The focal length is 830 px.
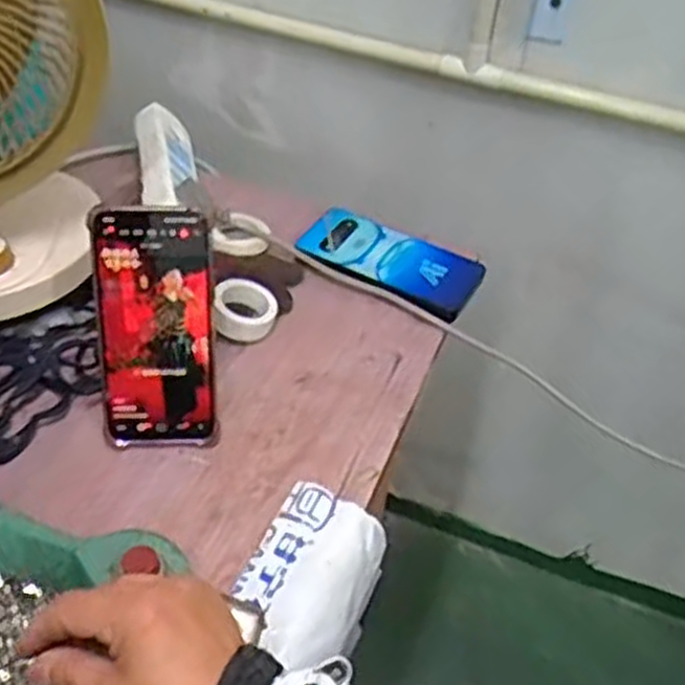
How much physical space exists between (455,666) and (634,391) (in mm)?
533

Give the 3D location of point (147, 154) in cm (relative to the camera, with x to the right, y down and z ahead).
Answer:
(-17.9, -17.3, 76.7)

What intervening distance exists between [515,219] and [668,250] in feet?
0.59

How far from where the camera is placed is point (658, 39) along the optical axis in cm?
86.1

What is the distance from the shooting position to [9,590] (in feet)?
1.47

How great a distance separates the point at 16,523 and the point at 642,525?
1032 millimetres

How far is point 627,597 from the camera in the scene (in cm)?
135.5

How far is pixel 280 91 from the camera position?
3.181 feet

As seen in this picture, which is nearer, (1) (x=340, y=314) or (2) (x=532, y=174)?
(1) (x=340, y=314)

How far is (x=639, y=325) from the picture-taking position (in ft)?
3.49

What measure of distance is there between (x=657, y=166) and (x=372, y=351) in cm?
40.0

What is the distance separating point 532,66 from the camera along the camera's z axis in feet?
2.74

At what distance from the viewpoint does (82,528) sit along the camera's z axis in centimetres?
54.5

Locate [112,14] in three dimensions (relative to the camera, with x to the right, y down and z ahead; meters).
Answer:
(-0.273, -0.389, 0.992)

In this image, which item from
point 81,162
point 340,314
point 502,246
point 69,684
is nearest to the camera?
point 69,684

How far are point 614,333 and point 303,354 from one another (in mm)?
569

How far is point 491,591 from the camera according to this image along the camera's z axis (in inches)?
54.37

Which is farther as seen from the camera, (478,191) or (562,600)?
(562,600)

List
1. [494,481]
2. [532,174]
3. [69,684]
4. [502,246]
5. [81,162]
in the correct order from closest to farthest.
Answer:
[69,684]
[81,162]
[532,174]
[502,246]
[494,481]

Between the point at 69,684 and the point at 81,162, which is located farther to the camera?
the point at 81,162

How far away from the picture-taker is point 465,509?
54.57 inches

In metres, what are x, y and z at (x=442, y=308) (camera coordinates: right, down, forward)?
(0.084, -0.029, 0.699)

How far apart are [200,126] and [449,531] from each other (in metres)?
0.78
